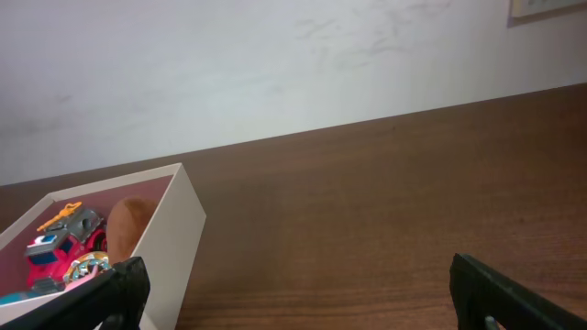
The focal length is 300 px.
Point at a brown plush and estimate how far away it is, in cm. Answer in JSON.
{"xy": [133, 210], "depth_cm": 32.6}
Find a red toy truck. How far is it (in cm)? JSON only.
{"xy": [74, 237], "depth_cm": 35.6}
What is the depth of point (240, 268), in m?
0.334
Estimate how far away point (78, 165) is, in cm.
71.2
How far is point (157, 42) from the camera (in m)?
0.562
